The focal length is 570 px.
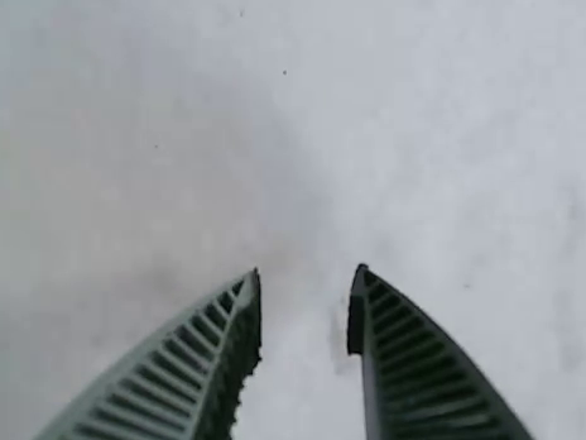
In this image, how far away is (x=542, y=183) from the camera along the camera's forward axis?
0.484 feet

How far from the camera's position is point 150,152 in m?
0.145

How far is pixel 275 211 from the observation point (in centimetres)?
14.6

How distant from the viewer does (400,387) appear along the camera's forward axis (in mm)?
90

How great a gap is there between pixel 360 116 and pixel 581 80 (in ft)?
0.192

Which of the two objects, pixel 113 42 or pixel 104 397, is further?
pixel 113 42

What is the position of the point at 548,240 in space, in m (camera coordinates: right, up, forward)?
(0.066, -0.005, 0.148)

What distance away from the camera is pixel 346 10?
0.146 m

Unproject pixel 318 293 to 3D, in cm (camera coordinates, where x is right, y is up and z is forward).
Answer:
(0.7, -1.9, 14.6)

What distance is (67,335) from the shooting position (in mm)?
145

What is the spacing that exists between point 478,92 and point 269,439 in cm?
10.3

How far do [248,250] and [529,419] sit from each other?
83 millimetres

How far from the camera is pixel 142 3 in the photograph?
145 mm

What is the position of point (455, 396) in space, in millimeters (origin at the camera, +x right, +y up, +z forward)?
(24, -26, 87)

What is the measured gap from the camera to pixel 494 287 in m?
0.147

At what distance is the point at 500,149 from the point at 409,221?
3.0 centimetres

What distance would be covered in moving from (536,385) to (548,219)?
4.2 centimetres

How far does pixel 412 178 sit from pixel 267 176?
37 mm

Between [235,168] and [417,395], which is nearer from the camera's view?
[417,395]

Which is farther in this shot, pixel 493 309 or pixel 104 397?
pixel 493 309

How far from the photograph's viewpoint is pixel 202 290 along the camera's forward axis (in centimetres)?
14.6
